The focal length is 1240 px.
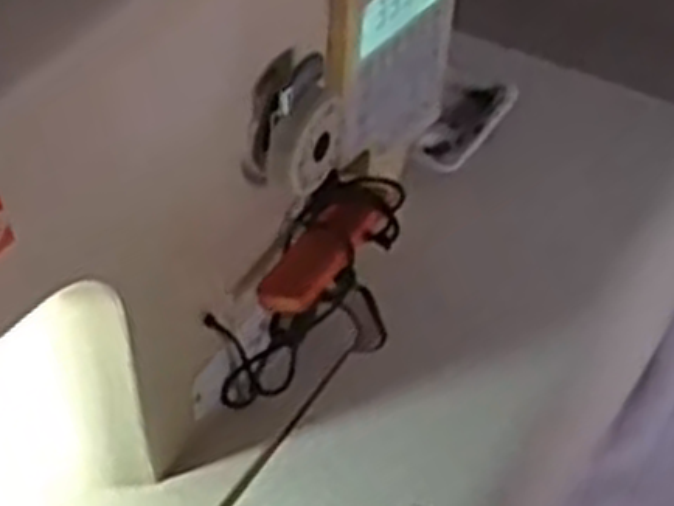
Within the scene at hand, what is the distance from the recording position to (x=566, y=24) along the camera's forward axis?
1.078m

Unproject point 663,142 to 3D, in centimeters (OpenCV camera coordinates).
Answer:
(16.4, -5.5, 65.4)

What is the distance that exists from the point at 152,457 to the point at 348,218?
4.94 inches

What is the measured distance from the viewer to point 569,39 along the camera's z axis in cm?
108.8

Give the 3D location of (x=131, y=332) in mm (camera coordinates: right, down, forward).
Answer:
(-73, 28, 434)

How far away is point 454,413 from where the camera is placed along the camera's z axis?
541 mm

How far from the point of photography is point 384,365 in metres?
0.554

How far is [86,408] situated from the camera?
46.5cm

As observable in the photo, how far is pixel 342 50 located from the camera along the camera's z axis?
0.480 meters

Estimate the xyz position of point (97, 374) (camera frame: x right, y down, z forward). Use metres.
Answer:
(-0.089, 0.045, 0.451)

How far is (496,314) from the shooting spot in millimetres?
586

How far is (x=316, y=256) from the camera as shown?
0.495 m

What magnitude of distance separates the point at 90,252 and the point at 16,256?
44 mm

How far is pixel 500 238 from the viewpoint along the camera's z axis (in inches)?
24.28

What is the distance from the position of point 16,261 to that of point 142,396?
0.392 ft

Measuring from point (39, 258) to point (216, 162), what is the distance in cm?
10.3
